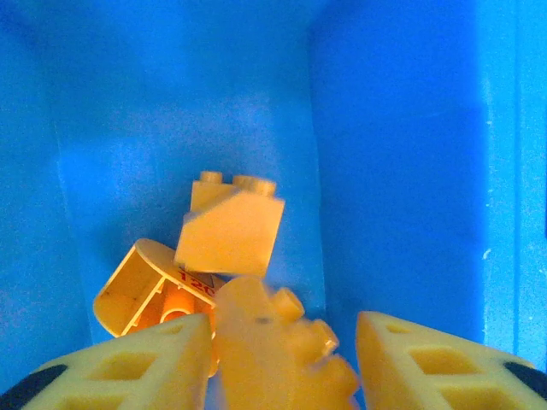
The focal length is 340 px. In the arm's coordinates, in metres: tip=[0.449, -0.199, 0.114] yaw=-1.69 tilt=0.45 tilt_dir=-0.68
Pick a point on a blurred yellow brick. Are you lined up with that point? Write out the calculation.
Blurred yellow brick: at (273, 342)
Going straight down, the gripper lands at: (282, 331)
Offset right in the picture ≈ -0.003 m
Offset up in the picture ≈ -0.002 m
Picture right, in the arm's axes = (cos(yaw), sin(yaw)) = (cos(-1.69), sin(-1.69)) = (-0.119, -0.993)
Picture up, in the arm's axes = (-sin(yaw), cos(yaw)) = (0.993, -0.119)
Move = offset right × picture right + offset up × picture up = -0.003 × (-0.119, -0.993) + (-0.002) × (0.993, -0.119) = (-0.002, 0.003) m
Goal = tip + move = (0.449, -0.199) + (-0.002, 0.003) = (0.447, -0.196) m
Length of the move = √((-0.002)² + 0.003²) = 0.004 m
Lined up (within 0.02 m)? 0.004 < 0.02, so yes
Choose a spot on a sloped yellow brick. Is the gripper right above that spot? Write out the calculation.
Sloped yellow brick: at (229, 231)
Going straight down, the gripper lands at: (282, 331)
Offset right in the picture ≈ -0.011 m
Offset up in the picture ≈ 0.025 m
Picture right, in the arm's axes = (cos(yaw), sin(yaw)) = (cos(-1.69), sin(-1.69)) = (-0.119, -0.993)
Picture up, in the arm's axes = (-sin(yaw), cos(yaw)) = (0.993, -0.119)
Move = offset right × picture right + offset up × picture up = -0.011 × (-0.119, -0.993) + 0.025 × (0.993, -0.119) = (0.026, 0.008) m
Goal = tip + move = (0.449, -0.199) + (0.026, 0.008) = (0.475, -0.191) m
Length of the move = √(0.026² + 0.008²) = 0.027 m
Lined up (within 0.02 m)? 0.027 ≥ 0.02, so no
